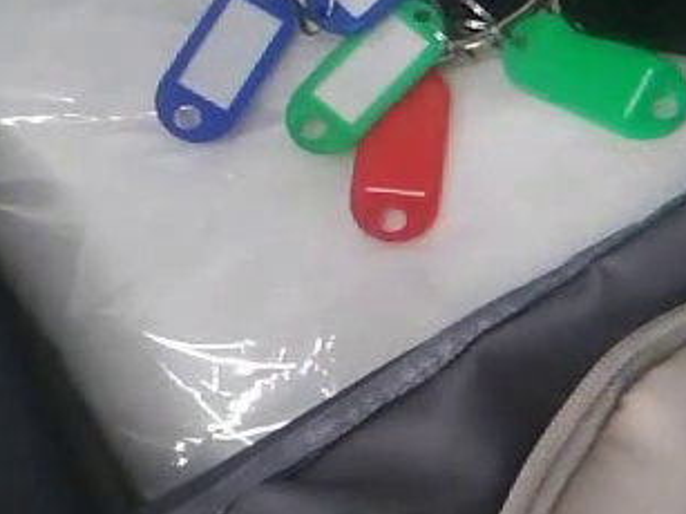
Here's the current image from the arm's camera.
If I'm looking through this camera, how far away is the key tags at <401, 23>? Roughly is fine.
Its depth is about 11in.
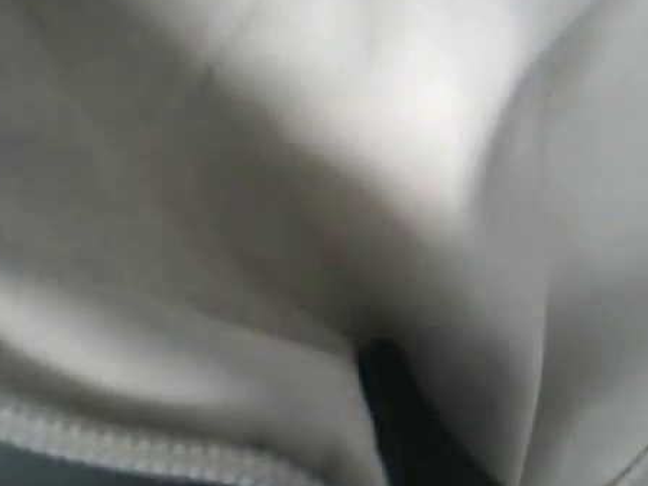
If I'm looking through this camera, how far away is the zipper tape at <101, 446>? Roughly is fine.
Its depth is about 3in.
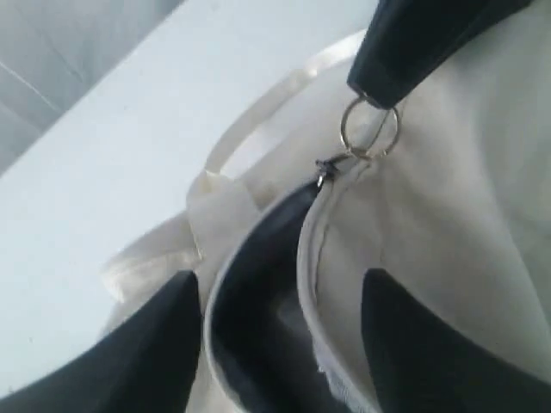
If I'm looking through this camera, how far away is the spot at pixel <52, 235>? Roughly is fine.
Its depth is about 16in.
